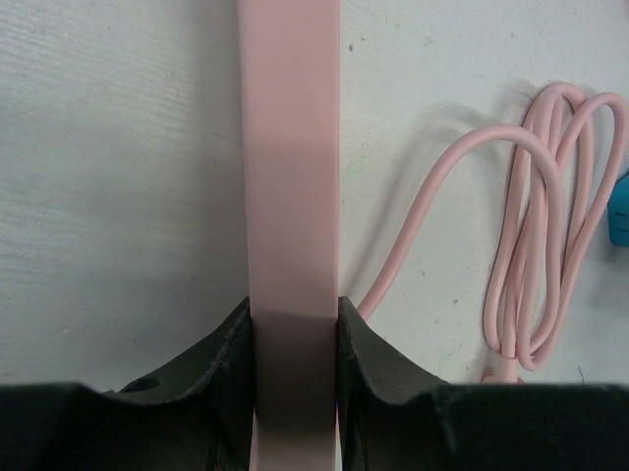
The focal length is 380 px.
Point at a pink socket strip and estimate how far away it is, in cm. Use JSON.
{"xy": [289, 36], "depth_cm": 9.9}
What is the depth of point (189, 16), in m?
0.12
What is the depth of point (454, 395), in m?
0.03
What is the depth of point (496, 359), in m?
0.24
